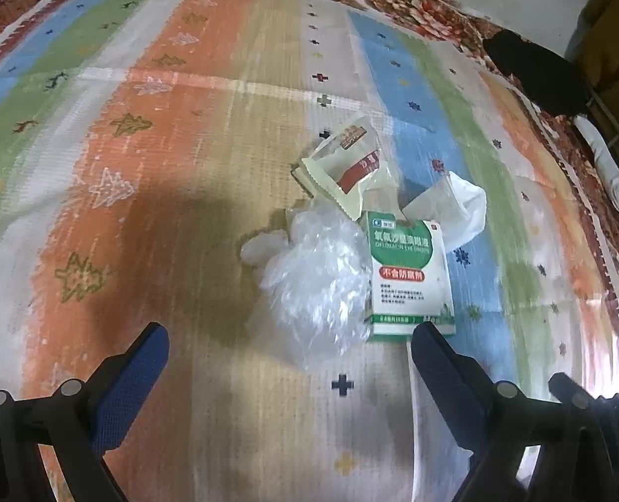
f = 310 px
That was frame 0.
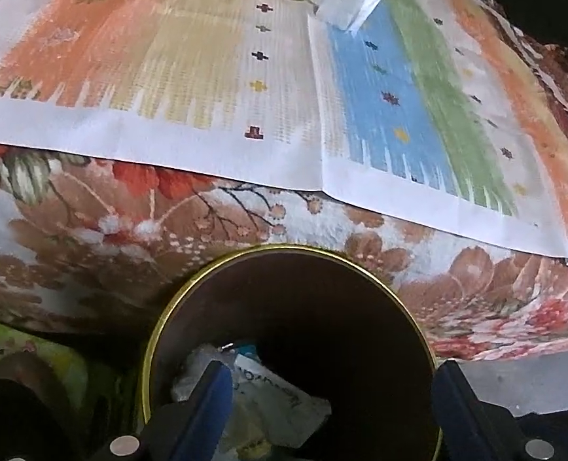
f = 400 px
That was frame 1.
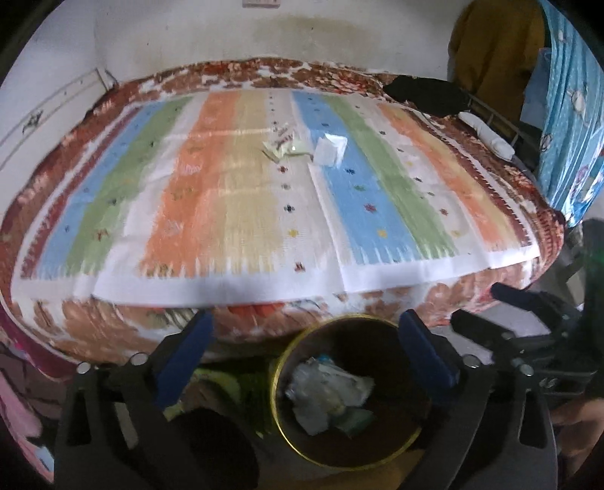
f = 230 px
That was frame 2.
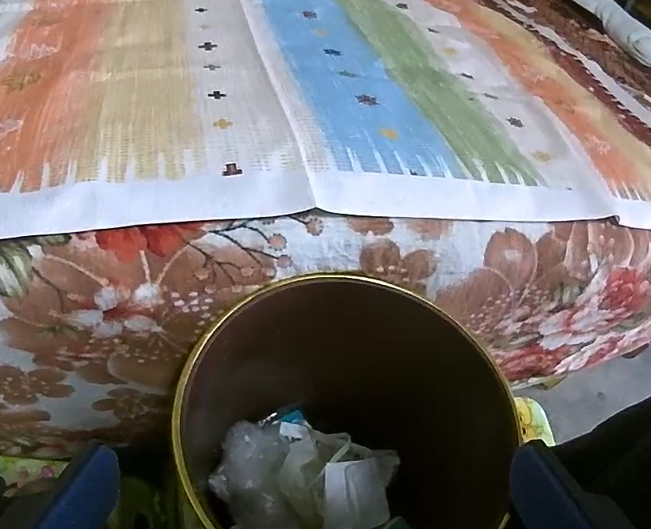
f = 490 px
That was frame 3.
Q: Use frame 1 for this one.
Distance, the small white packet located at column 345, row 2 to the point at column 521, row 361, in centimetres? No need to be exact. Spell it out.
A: One hundred fourteen centimetres.
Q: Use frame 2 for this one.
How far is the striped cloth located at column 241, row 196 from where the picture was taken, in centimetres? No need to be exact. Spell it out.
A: Thirty-eight centimetres.
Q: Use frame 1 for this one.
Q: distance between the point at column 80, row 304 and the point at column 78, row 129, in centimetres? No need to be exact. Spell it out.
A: Twenty-three centimetres.
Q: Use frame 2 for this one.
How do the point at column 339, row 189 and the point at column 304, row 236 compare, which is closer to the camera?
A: The point at column 304, row 236.
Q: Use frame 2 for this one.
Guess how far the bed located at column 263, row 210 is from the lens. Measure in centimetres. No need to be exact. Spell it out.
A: Thirty-six centimetres.
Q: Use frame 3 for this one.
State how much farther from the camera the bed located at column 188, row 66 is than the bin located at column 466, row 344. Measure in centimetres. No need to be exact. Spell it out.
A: Seven centimetres.
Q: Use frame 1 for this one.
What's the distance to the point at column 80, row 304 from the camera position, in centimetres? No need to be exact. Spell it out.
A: Forty centimetres.
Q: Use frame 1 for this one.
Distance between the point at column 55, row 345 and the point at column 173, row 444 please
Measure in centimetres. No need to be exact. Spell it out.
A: Forty-eight centimetres.
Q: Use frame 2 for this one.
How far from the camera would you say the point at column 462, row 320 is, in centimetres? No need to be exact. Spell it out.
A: Thirteen centimetres.
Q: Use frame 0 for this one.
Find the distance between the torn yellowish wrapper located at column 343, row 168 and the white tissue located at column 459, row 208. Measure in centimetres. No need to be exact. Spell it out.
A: Ten centimetres.
